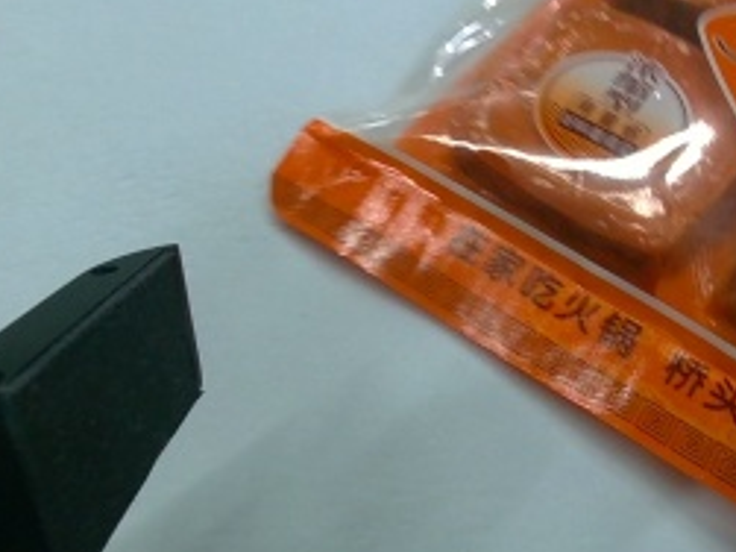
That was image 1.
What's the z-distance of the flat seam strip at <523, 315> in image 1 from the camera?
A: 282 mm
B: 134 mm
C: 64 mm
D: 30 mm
B
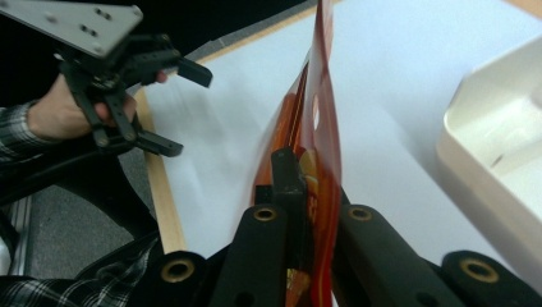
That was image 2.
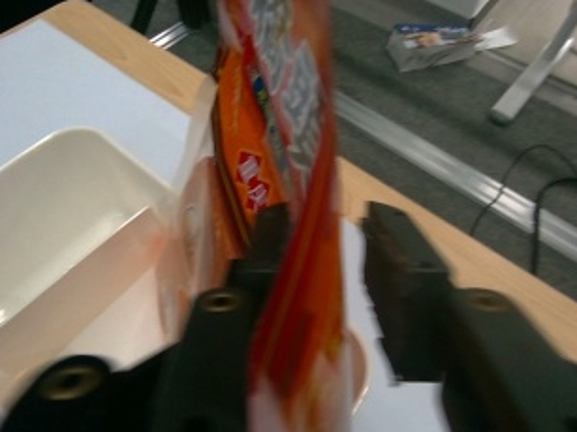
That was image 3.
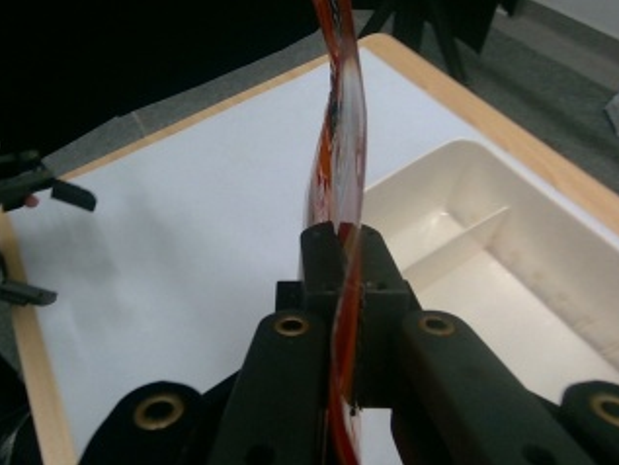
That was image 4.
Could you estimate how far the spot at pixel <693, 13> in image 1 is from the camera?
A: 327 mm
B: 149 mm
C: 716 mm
B
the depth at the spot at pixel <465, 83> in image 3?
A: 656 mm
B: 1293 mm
B
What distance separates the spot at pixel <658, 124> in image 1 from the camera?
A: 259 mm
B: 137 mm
B
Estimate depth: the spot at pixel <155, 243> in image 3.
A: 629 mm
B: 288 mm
B
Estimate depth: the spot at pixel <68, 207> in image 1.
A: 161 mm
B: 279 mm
A
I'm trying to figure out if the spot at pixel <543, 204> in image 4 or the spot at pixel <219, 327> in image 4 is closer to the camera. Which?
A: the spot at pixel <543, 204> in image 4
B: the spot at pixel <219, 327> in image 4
A
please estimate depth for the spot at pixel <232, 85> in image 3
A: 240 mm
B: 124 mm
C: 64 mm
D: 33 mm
B
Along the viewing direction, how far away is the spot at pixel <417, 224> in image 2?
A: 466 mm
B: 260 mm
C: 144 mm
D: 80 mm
B
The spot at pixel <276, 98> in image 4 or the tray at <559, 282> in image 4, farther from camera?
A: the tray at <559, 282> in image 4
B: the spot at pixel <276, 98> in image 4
B
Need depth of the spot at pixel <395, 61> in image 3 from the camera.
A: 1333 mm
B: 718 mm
A
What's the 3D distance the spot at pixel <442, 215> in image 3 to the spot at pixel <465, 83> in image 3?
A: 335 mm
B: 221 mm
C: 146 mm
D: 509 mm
D
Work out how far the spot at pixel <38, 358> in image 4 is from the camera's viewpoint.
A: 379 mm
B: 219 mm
A
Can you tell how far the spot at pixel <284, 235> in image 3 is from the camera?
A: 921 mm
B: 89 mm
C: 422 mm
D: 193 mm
B
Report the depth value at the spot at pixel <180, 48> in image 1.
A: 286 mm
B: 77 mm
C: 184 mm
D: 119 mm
C
